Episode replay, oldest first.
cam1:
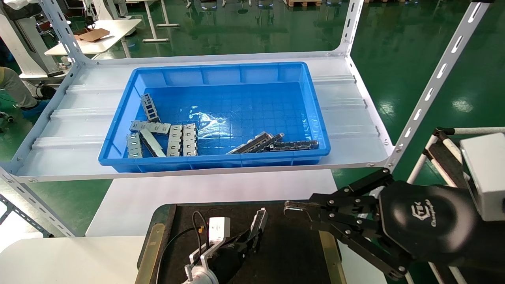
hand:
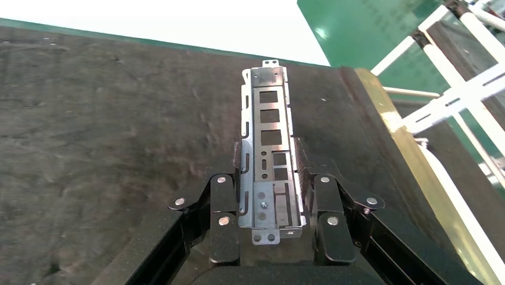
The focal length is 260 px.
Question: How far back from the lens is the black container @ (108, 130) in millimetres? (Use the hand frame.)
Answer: 170 millimeters

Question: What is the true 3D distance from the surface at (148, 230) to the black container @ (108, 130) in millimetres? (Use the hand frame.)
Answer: 108 millimeters

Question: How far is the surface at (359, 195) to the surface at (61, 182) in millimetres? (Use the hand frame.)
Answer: 156 millimeters

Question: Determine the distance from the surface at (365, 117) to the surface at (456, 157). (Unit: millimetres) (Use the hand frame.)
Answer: 1286 millimeters

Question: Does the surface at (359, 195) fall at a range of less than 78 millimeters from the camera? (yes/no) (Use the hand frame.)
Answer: No

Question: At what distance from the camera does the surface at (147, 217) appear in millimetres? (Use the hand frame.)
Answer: 154 millimeters

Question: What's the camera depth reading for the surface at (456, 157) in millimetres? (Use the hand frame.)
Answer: 1252 millimeters

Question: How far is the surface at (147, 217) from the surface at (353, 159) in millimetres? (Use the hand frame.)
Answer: 196 millimeters

